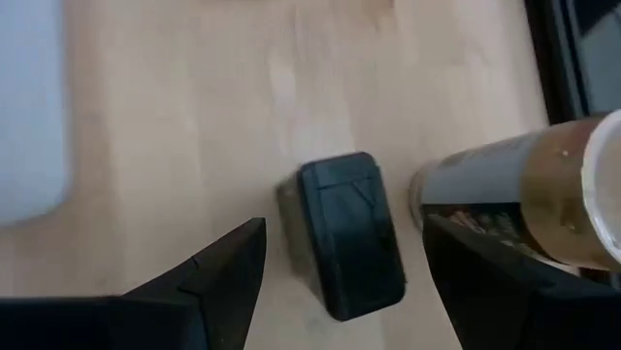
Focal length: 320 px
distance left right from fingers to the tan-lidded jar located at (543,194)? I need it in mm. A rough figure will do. 72 to the right
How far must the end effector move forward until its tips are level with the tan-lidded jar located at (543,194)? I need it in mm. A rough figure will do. 6
